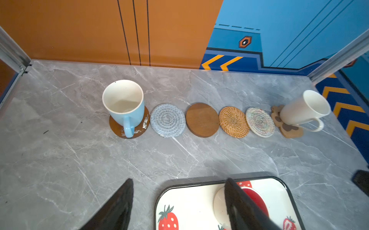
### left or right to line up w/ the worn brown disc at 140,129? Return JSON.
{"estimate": "left"}

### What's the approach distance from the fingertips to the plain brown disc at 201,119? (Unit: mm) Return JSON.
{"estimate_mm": 291}

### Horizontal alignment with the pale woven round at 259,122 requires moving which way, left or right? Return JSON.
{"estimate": "right"}

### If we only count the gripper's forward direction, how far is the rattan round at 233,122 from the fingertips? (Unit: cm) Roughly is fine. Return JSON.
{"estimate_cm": 31}

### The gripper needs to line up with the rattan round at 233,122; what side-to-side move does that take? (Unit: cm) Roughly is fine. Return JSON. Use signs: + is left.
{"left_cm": -18}

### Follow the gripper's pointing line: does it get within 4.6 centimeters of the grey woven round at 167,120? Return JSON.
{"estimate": false}

